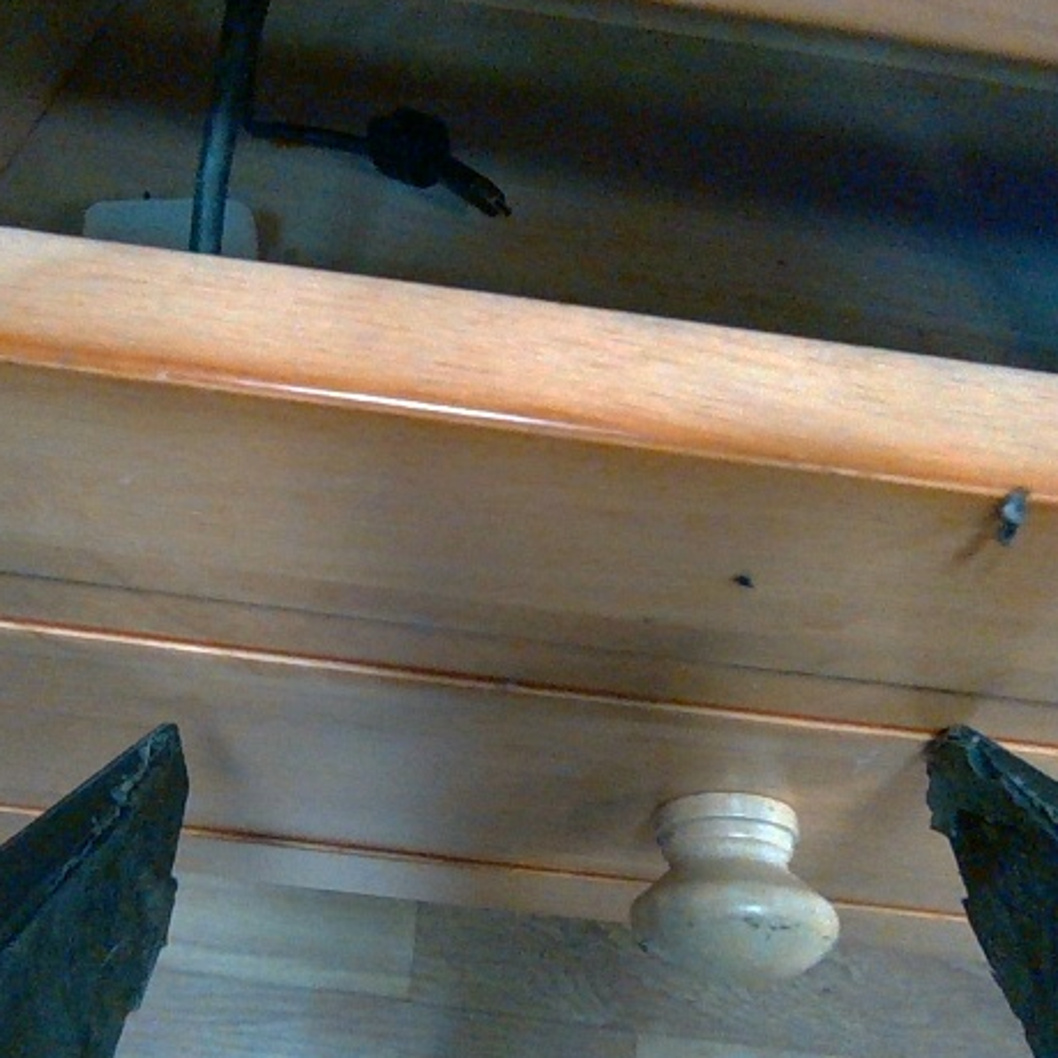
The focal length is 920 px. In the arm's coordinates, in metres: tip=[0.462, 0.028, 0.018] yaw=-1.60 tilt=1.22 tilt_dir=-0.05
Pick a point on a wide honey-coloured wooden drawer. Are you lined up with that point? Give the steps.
Wide honey-coloured wooden drawer: at (427, 439)
Where the gripper would land if it went straight down: (543, 747)
Gap right in the picture ≈ -0.014 m
Gap up in the picture ≈ 0.001 m
Picture right, in the arm's axes = (cos(yaw), sin(yaw)) = (cos(-1.60), sin(-1.60)) = (-0.029, -1.000)
Picture up, in the arm's axes = (-sin(yaw), cos(yaw)) = (1.000, -0.029)
Move = gap right × picture right + gap up × picture up = -0.014 × (-0.029, -1.000) + 0.001 × (1.000, -0.029) = (0.001, 0.014) m
Target = tip + move = (0.462, 0.028) + (0.001, 0.014) = (0.463, 0.042) m
Length of the move = √(0.001² + 0.014²) = 0.014 m
Lined up (within 0.02 m)? 0.014 < 0.02, so yes
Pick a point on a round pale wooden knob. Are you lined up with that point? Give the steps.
Round pale wooden knob: at (736, 883)
Where the gripper would land if it went straight down: (543, 747)
Gap right in the picture ≈ 0.021 m
Gap up in the picture ≈ -0.012 m
Picture right, in the arm's axes = (cos(yaw), sin(yaw)) = (cos(-1.60), sin(-1.60)) = (-0.029, -1.000)
Picture up, in the arm's axes = (-sin(yaw), cos(yaw)) = (1.000, -0.029)
Move = gap right × picture right + gap up × picture up = 0.021 × (-0.029, -1.000) + (-0.012) × (1.000, -0.029) = (-0.013, -0.021) m
Target = tip + move = (0.462, 0.028) + (-0.013, -0.021) = (0.449, 0.007) m
Length of the move = √((-0.013)² + (-0.021)²) = 0.025 m
Lined up (within 0.02 m)? 0.025 ≥ 0.02, so no
